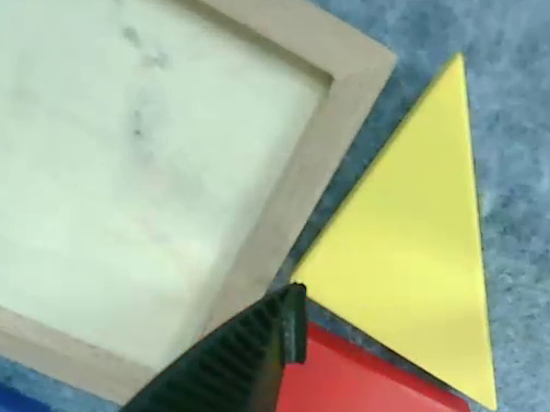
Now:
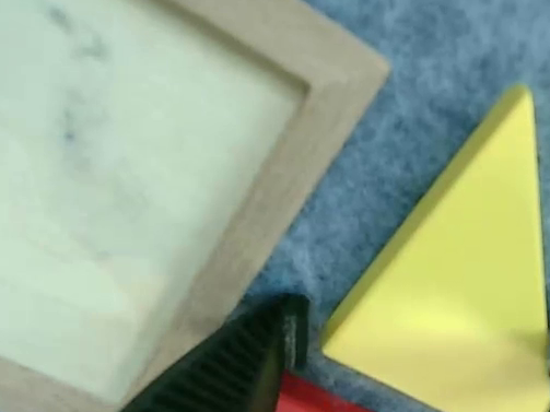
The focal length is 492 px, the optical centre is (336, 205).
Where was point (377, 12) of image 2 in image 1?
[380, 14]
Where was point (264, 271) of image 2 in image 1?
[297, 242]
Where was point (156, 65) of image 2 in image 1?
[207, 68]
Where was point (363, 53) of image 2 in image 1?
[372, 45]
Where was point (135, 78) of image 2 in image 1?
[189, 81]
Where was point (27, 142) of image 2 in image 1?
[101, 141]
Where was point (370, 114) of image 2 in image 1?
[380, 99]
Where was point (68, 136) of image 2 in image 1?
[136, 133]
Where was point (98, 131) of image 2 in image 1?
[160, 128]
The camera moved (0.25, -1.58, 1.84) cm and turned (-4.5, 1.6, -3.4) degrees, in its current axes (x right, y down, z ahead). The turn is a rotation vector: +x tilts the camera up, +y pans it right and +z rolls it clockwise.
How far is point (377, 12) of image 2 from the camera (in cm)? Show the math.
Match in image 1: (380, 14)
Lens distortion: small
Without the rotation = (380, 14) rotated by (4.5, -1.6, 3.4) degrees = (380, -29)
Disparity in y = -29 − 12 = -41 px
Pixels from centre = -29 − 205 = -234 px
Depth = (focal length × move down − pixels from centre × move ahead) / disparity = (492 × (-1.58) − (-234) × 1.84) / (-41) = (-777.36 − (-430.56)) / (-41) = -346.8 / (-41) = 8.5 cm
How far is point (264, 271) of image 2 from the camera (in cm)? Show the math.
Match in image 1: (297, 242)
Lens distortion: small
Without the rotation = (297, 242) rotated by (4.5, -1.6, 3.4) degrees = (282, 201)
Disparity in y = 201 − 271 = -70 px
Pixels from centre = 201 − 205 = -4 px
Depth = (focal length × move down − pixels from centre × move ahead) / disparity = (492 × (-1.58) − (-4) × 1.84) / (-70) = (-777.36 − (-7.36)) / (-70) = -770 / (-70) = 11.0 cm
